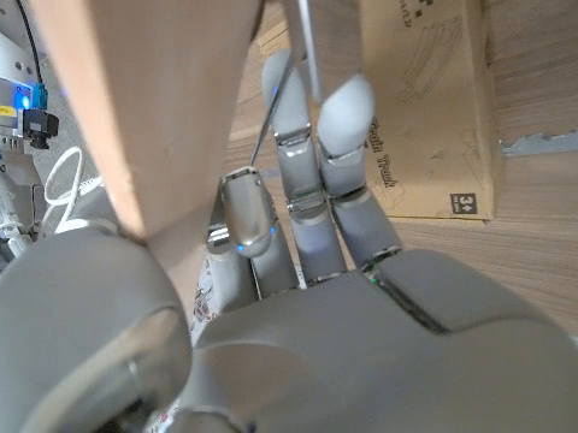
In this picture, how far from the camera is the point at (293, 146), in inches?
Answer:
4.2 in
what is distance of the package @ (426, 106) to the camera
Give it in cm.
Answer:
21.7 cm
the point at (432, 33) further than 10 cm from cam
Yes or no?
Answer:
Yes
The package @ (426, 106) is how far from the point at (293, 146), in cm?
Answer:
15.4 cm
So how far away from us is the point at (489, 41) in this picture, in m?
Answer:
0.231 m
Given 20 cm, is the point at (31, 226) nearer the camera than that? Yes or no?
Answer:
No
